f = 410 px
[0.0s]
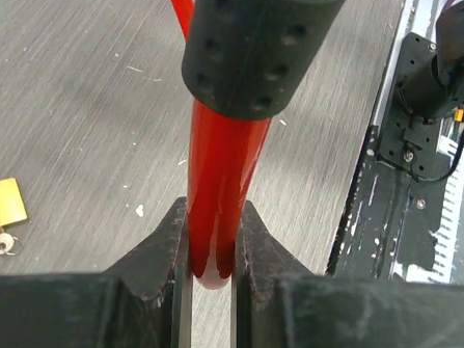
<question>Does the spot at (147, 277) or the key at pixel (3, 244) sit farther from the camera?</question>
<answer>The key at pixel (3, 244).</answer>
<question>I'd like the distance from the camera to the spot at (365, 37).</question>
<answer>20.9 inches.</answer>
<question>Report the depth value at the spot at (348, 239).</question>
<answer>17.0 inches.</answer>
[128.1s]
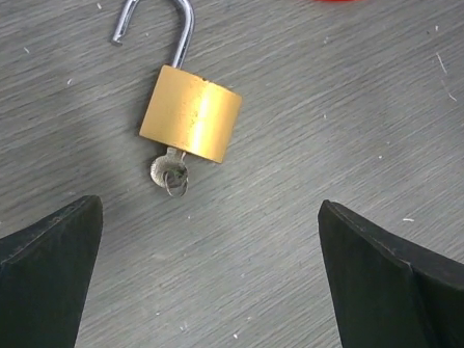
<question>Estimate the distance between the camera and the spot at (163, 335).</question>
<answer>9.0 inches.</answer>
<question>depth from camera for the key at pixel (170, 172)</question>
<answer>8.4 inches.</answer>
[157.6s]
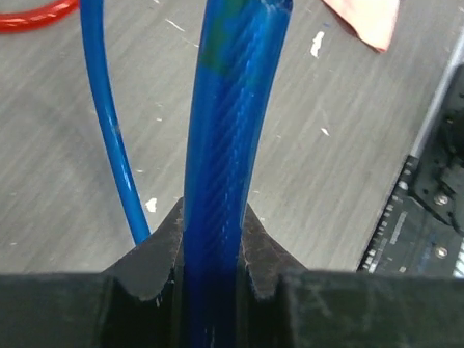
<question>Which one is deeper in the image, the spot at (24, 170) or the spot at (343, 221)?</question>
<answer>The spot at (343, 221).</answer>
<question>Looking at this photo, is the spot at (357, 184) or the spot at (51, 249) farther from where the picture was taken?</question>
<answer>The spot at (357, 184).</answer>
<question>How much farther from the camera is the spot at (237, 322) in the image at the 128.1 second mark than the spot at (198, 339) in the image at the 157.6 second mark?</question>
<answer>6.0 inches.</answer>
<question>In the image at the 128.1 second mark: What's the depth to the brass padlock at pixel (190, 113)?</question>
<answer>8.2 inches.</answer>
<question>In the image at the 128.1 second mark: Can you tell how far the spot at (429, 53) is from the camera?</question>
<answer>11.3 inches.</answer>
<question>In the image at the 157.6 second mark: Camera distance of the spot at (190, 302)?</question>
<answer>3.5 inches.</answer>
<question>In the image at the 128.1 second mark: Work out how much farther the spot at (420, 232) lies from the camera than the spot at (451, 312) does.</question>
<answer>8.8 inches.</answer>
